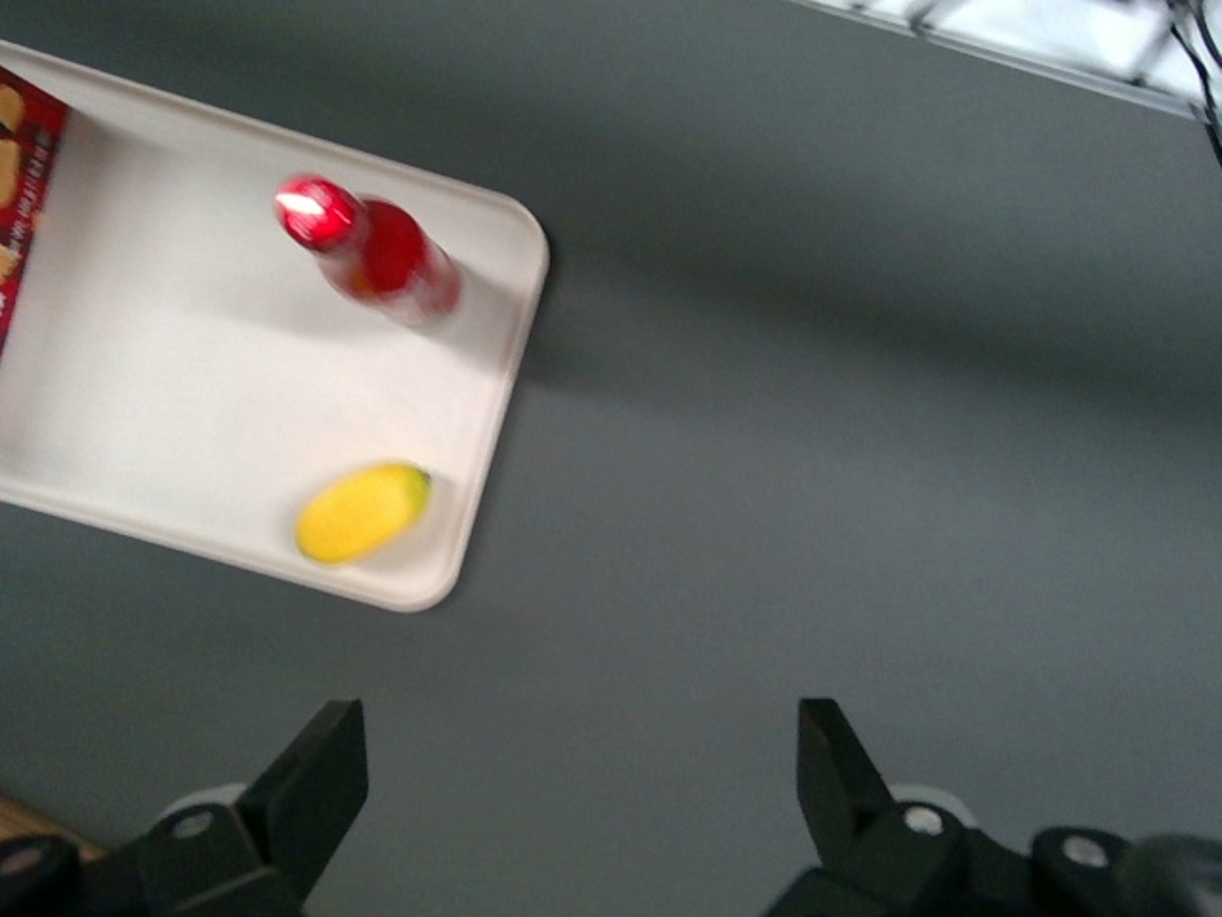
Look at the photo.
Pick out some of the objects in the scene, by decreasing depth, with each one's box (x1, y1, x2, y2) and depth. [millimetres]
1. white tray: [0, 42, 548, 611]; 464 mm
2. yellow mango: [296, 462, 432, 564]; 430 mm
3. red bottle: [275, 176, 462, 325]; 333 mm

